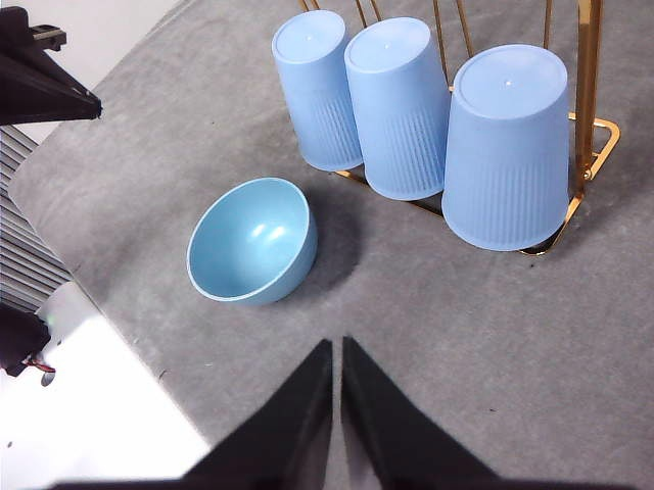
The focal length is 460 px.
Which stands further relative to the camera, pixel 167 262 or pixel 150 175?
pixel 150 175

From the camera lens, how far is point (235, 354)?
15.91 inches

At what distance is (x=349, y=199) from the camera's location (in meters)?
0.44

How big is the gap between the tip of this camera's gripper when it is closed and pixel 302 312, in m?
0.28

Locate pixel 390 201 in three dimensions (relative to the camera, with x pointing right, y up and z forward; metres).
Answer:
(0.051, 0.038, 0.418)

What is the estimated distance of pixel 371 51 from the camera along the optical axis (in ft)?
0.97

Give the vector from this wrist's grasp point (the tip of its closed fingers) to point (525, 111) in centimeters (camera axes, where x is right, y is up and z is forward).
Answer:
(9.3, 9.5, 10.6)

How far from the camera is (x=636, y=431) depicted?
0.26 m

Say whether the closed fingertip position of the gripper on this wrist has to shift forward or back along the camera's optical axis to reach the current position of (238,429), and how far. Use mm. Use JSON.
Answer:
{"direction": "back", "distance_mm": 44}

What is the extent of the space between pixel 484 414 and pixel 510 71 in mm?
210

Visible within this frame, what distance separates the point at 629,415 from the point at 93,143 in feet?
2.40

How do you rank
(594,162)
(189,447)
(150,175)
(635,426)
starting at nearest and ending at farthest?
(635,426)
(594,162)
(189,447)
(150,175)

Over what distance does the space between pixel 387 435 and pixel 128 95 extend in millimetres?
782

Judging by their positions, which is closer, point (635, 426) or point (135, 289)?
point (635, 426)

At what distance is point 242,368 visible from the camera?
394 mm

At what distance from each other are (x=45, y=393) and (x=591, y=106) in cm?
54.6

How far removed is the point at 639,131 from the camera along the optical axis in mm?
353

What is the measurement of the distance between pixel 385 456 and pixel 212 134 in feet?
1.87

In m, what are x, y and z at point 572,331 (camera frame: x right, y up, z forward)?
(0.156, -0.058, 0.303)

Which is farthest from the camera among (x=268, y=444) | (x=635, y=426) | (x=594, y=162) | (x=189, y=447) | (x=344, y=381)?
(x=189, y=447)

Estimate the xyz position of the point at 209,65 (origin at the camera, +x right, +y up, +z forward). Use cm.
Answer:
(-18.2, 25.9, 67.4)

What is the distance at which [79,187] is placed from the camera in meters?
0.65

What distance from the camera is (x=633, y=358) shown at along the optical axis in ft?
0.93

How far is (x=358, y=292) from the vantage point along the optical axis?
385 millimetres

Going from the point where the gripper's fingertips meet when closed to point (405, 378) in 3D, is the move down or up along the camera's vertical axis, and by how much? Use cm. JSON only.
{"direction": "down", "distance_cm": 6.8}

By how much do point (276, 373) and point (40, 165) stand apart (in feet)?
1.96

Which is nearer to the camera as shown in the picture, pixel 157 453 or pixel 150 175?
pixel 157 453
